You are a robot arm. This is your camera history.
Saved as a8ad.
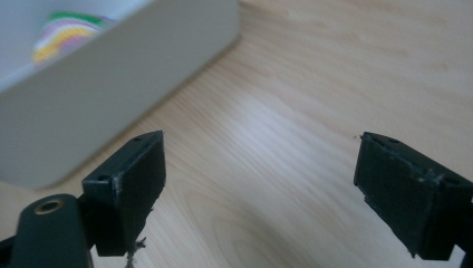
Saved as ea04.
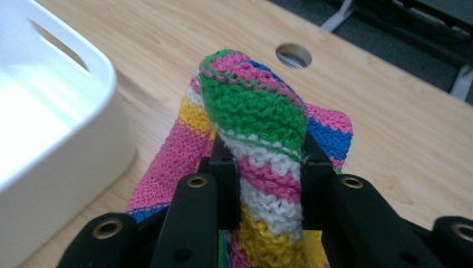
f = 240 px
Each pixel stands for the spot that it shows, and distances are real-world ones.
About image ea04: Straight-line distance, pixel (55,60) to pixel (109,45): 7.4 centimeters.
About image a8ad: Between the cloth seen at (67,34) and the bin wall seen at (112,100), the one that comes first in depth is the bin wall.
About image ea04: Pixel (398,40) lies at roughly 149.1 centimeters from the camera.
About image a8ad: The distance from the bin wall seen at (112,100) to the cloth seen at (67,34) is 11.7 centimeters.
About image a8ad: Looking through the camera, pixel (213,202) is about 17.7 centimeters away.
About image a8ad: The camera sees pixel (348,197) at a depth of 16.4 centimeters.
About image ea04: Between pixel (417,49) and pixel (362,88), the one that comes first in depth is pixel (362,88).
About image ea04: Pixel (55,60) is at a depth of 23.1 centimeters.
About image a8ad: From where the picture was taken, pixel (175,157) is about 20.3 centimeters away.
